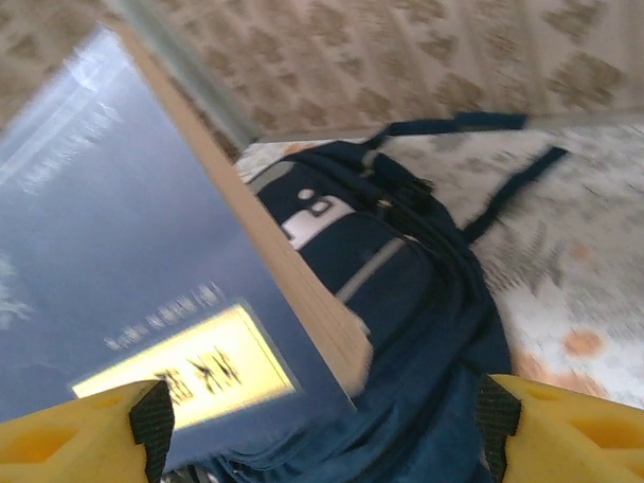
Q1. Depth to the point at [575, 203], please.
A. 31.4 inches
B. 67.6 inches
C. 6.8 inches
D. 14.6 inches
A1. D. 14.6 inches

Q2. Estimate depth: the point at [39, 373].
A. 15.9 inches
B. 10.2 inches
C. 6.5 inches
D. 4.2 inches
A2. C. 6.5 inches

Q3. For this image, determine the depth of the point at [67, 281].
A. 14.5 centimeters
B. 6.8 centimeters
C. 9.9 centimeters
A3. A. 14.5 centimeters

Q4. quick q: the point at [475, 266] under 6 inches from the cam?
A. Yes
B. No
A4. B. No

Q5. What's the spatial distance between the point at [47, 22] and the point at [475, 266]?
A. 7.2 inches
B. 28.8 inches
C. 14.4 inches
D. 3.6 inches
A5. B. 28.8 inches

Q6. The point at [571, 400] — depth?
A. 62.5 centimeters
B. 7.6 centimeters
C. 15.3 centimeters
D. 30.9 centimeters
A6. B. 7.6 centimeters

